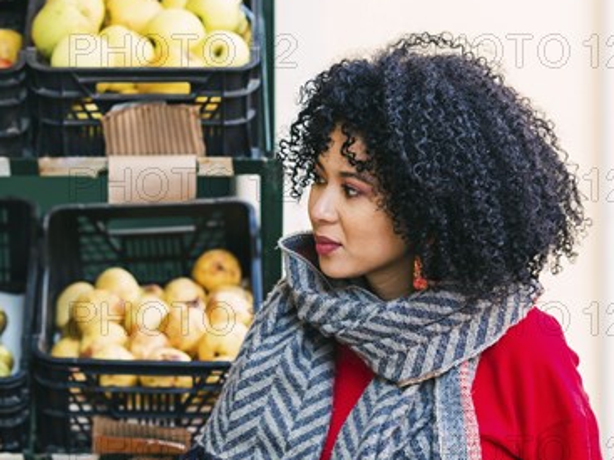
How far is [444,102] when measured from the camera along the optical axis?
195cm

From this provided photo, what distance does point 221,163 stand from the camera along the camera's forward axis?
2.64m

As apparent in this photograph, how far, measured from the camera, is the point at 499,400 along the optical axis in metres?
1.99

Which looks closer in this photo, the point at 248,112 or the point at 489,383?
the point at 489,383

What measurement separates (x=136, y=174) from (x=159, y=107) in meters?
0.13

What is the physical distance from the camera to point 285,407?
205 centimetres

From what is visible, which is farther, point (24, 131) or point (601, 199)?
point (601, 199)

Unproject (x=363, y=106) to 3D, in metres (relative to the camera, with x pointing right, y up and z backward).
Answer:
(0.07, 0.16, -1.99)

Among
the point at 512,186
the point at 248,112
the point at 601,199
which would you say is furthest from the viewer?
the point at 601,199

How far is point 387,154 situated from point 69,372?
3.24 ft

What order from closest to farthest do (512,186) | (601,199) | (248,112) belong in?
(512,186)
(248,112)
(601,199)

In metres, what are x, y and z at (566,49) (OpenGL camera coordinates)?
(0.64, 0.45, -3.87)

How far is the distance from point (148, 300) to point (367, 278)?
92 centimetres

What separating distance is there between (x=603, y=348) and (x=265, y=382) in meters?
2.02

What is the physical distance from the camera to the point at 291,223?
160 inches

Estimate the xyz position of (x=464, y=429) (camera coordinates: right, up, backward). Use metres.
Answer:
(0.20, -0.25, -1.96)

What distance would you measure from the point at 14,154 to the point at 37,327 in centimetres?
36

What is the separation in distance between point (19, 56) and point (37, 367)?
55cm

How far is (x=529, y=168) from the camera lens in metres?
1.96

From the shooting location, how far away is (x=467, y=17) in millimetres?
3899

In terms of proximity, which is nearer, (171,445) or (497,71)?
(497,71)

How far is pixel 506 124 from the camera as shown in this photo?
1.96m

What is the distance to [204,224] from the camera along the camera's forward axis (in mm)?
3203
